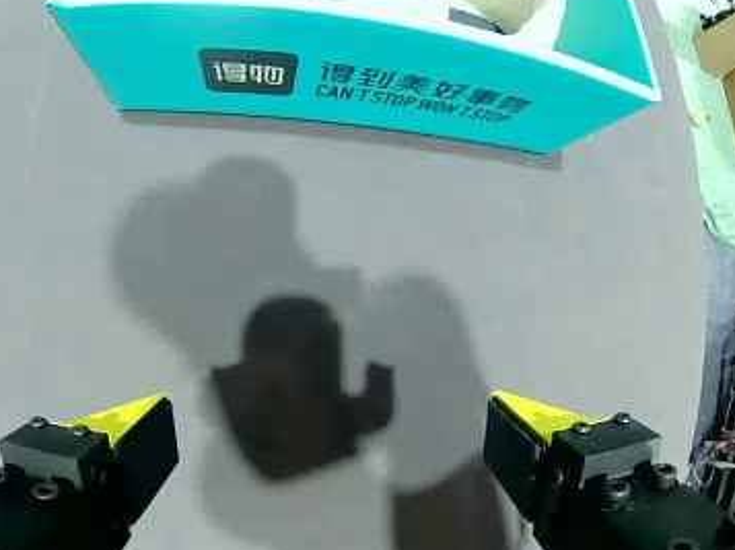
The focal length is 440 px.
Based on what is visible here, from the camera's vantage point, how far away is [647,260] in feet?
1.274

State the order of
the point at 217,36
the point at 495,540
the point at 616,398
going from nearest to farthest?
the point at 217,36, the point at 495,540, the point at 616,398

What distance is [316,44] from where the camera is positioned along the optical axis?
20.3cm

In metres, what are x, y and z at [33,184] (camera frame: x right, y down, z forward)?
(-0.253, -0.066, 0.257)

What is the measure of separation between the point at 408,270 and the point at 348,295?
0.048 meters

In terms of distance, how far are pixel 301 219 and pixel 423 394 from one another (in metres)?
0.159

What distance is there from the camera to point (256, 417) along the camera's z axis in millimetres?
292

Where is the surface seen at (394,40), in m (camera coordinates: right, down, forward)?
(0.015, -0.118, 0.197)

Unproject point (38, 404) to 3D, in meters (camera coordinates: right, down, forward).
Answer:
(-0.245, 0.104, 0.251)

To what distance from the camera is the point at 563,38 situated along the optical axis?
1.025 ft

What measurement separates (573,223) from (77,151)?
41.9 cm

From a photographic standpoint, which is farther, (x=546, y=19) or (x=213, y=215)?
(x=213, y=215)

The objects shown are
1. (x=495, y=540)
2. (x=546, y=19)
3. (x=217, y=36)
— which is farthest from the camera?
(x=495, y=540)

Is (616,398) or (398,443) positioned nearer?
(398,443)

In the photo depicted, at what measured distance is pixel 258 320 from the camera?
29.6cm

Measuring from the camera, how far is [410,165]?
32.8cm

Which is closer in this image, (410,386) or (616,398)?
(410,386)

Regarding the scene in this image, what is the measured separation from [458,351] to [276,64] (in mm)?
240

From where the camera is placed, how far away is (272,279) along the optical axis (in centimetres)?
29.9

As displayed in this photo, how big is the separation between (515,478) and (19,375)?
1.104 feet

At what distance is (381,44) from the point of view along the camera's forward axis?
202 millimetres

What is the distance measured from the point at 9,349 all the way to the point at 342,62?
31.5cm

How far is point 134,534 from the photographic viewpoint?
0.863 feet
